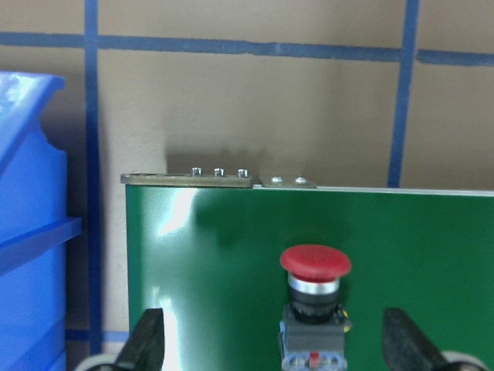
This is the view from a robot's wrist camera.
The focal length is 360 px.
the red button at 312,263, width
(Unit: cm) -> 2.3
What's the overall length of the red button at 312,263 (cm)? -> 4.5
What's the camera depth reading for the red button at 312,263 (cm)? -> 22.5
